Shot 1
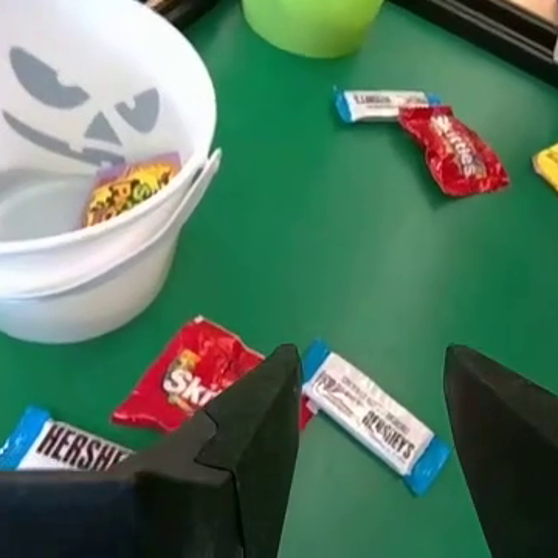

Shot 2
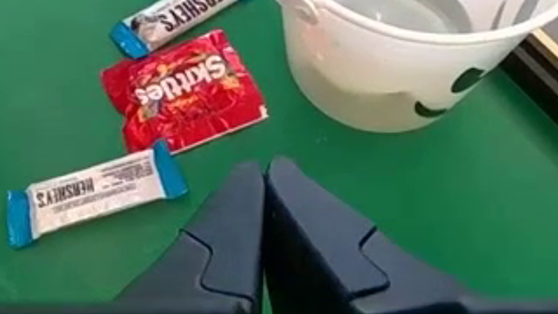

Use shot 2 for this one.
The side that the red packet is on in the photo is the left.
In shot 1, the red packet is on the left.
